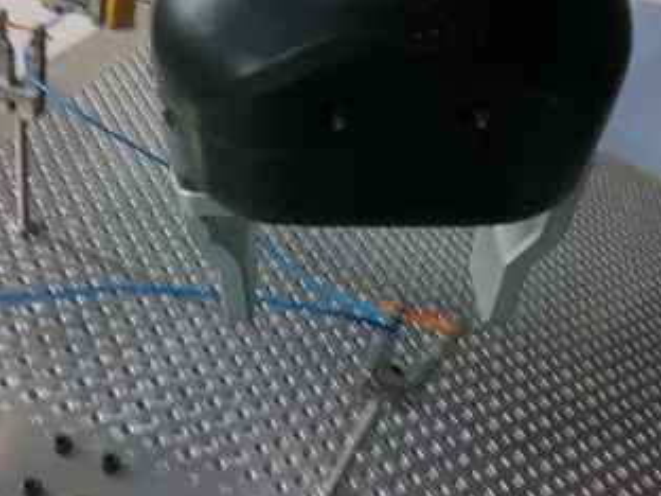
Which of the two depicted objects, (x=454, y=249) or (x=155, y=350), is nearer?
(x=155, y=350)

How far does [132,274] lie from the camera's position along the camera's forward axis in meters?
0.49

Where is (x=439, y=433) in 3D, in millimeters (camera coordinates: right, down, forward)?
(77, 131, 452)

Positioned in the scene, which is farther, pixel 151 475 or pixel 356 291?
pixel 356 291

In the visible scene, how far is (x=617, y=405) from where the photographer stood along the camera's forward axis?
523 millimetres

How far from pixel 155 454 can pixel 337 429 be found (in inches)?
4.76

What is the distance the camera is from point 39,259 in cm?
47.1

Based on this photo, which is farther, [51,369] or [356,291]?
[356,291]

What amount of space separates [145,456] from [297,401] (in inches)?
4.26

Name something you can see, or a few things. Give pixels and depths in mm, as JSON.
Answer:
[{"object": "orange marker", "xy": [418, 319], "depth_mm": 532}, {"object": "clip post", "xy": [392, 372], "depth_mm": 483}]

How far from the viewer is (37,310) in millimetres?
437

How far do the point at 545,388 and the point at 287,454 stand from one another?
0.23 metres

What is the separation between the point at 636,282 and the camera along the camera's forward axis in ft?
2.19

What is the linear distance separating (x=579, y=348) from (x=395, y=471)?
233 mm

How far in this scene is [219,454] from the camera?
39.2 centimetres

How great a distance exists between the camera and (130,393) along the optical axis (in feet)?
1.34

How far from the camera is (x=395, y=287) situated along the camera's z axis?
22.00 inches

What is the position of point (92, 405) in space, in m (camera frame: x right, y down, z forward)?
(-0.147, 0.098, 0.394)
